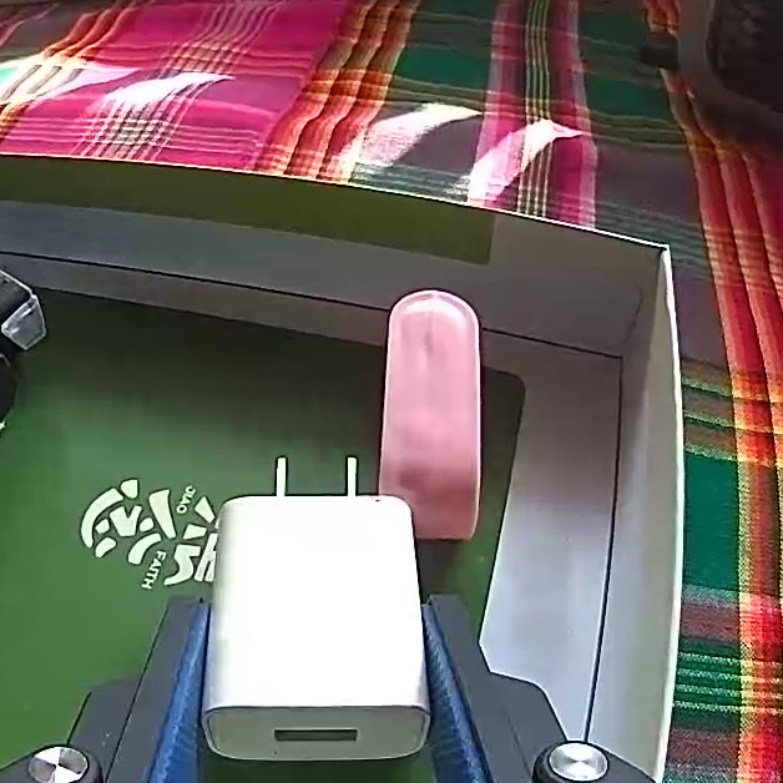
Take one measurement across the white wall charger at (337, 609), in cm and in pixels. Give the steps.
True size ≈ 3.1 cm
Edge pixels: (212, 609), (419, 609)
Apparent size = 419 - 212 = 207 px
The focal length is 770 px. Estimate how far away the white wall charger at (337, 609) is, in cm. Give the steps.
Depth = focal length × true size / apparent size = 770 × 3.1 / 207 = 11.5 cm
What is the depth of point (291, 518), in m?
0.123
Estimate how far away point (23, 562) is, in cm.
14.6
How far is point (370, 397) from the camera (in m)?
0.169
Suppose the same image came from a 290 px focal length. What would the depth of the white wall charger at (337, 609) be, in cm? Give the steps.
Depth = focal length × true size / apparent size = 290 × 3.1 / 207 = 4.3 cm
